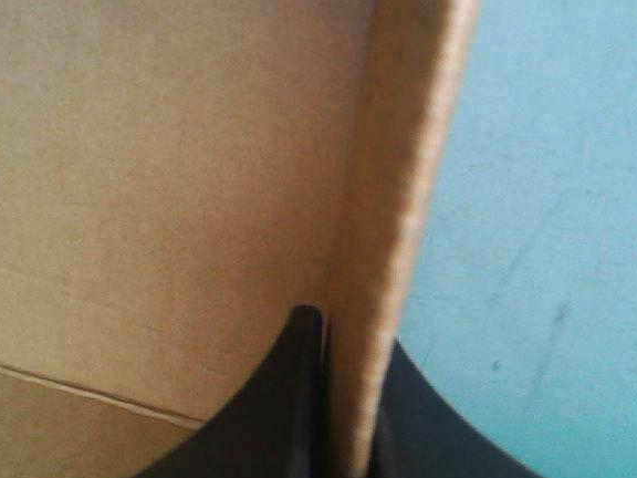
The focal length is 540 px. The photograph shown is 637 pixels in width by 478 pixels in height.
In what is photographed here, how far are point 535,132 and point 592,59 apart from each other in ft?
0.138

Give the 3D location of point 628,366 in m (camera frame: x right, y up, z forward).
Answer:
(0.144, -0.059, 0.258)

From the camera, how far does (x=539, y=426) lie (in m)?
0.261

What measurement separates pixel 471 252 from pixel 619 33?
0.122 metres

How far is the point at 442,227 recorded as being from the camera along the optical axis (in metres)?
0.254

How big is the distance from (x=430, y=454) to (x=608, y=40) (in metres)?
0.244

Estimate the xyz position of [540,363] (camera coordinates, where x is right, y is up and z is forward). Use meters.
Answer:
(0.103, -0.058, 0.258)

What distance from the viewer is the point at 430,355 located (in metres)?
0.259

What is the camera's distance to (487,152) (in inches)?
9.87

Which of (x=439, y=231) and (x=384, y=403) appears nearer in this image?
(x=384, y=403)

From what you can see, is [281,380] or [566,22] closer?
[281,380]

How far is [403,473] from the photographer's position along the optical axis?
0.065 metres

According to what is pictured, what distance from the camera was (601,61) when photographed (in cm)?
24.7

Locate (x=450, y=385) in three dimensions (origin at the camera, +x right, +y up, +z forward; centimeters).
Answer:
(6.2, -6.8, 26.0)

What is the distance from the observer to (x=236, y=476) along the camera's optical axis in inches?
2.51

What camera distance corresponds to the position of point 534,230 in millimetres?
253

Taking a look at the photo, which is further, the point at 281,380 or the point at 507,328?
the point at 507,328

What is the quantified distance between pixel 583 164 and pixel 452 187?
61 mm

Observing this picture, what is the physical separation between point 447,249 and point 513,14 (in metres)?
0.112

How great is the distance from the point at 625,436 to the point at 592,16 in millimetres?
196

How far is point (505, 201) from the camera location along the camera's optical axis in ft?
0.828
